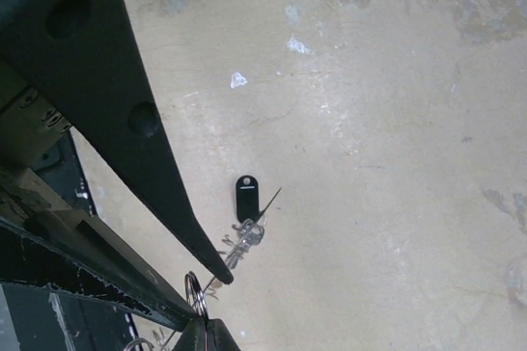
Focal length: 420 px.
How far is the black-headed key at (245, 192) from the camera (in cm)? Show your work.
Actual size ≈ 4.3 cm
Edge pixels: (244, 174), (248, 219)
Size in the image = sqrt((248 - 244)^2 + (219 - 174)^2) = 45 px
Distance from the camera = focal length * actual size / size in the image = 420 * 4.3 / 45 = 40.1 cm
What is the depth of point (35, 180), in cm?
12.3
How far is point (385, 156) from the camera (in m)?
0.412
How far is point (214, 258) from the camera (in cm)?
14.1
